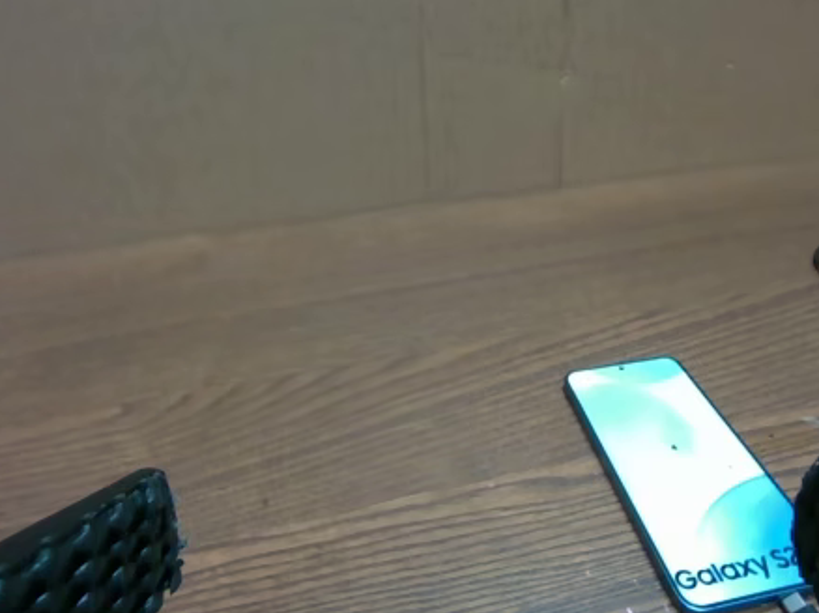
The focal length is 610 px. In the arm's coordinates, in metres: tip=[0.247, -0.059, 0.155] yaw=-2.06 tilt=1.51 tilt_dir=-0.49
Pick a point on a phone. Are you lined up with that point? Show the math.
Phone: at (707, 503)
Spot straight below the gripper: below the image
Offset right in the image: about 0.113 m
Offset up in the image: about 0.134 m
Image right, in the arm's axes = (cos(yaw), sin(yaw)) = (cos(-2.06), sin(-2.06)) = (-0.470, -0.883)
Image up, in the arm's axes = (-sin(yaw), cos(yaw)) = (0.883, -0.470)
Move = offset right * image right + offset up * image up = 0.113 * (-0.470, -0.883) + 0.134 * (0.883, -0.470) = (0.065, -0.163) m
Target = tip + move = (0.247, -0.059) + (0.065, -0.163) = (0.312, -0.222) m
Distance to move = sqrt(0.065^2 + (-0.163)^2) = 0.175 m
Lined up (within 0.02 m)? 0.175 >= 0.02, so no
